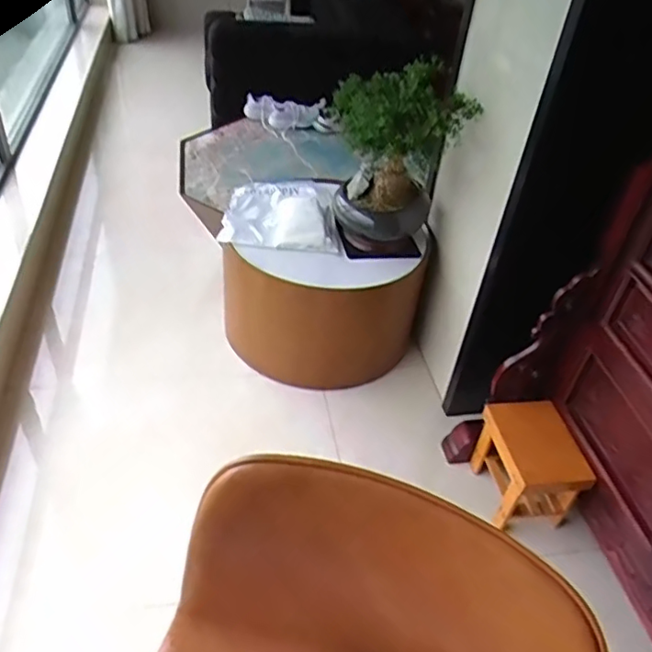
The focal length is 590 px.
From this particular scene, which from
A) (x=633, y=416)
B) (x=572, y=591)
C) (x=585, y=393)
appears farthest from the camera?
(x=585, y=393)

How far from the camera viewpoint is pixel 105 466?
8.135 feet

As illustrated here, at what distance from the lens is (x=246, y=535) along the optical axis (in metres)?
0.489

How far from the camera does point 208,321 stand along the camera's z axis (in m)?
2.421

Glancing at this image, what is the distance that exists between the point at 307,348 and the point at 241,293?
0.269 metres

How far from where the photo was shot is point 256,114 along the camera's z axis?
9.130ft

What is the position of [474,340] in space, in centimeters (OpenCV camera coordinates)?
(42.4, 4.1, 169.7)

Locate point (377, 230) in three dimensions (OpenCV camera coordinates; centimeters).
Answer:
(15.9, -29.4, 181.9)

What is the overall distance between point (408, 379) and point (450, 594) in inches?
64.27

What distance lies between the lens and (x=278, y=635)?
0.579 m

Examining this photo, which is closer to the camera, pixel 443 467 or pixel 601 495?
pixel 601 495

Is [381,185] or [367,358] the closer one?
[381,185]

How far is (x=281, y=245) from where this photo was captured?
73.71 inches

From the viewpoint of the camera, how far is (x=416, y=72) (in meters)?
1.502

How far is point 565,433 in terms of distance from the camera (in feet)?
5.328

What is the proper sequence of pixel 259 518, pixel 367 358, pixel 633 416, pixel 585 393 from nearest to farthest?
pixel 259 518
pixel 633 416
pixel 585 393
pixel 367 358

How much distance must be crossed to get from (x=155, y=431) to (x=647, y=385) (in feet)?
6.057

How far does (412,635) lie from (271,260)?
4.585 ft

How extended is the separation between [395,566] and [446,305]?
5.680 feet

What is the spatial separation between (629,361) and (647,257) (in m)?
0.264

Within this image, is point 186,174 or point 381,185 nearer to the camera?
point 381,185

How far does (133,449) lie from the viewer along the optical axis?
2.483m

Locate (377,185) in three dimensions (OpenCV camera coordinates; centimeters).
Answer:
(15.5, -42.2, 178.0)
